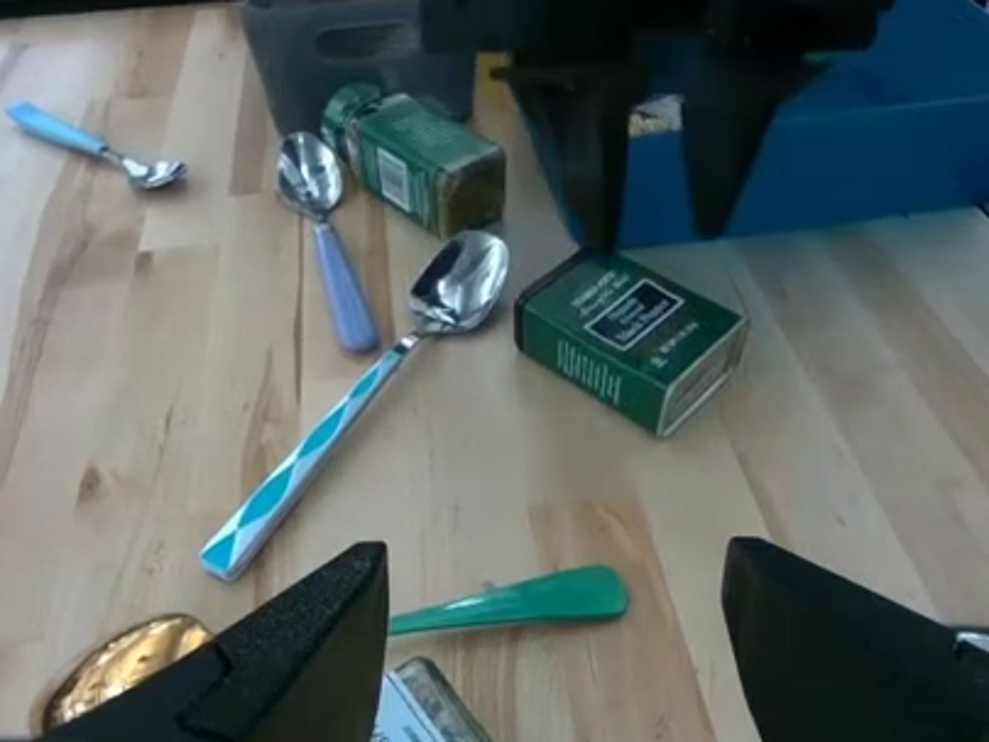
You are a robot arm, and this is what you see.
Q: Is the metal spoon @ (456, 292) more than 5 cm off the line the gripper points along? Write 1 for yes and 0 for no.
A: 0
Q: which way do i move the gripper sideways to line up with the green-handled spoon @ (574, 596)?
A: Right
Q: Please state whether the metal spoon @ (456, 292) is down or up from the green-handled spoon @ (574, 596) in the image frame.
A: Up
